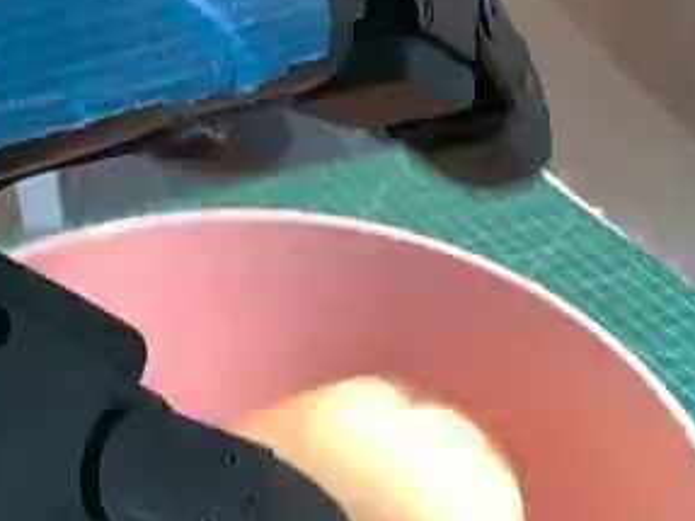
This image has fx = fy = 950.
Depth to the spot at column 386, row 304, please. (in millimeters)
Approximately 268 millimeters.
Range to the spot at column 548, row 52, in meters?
Approximately 2.207 meters.
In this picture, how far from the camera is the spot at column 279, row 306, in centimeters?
Approximately 27.3 centimeters.
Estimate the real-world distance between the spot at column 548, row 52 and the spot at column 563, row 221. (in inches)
Approximately 72.2 inches.
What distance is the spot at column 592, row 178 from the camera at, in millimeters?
Approximately 1778 millimeters.
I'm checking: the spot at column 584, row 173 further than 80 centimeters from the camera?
Yes.
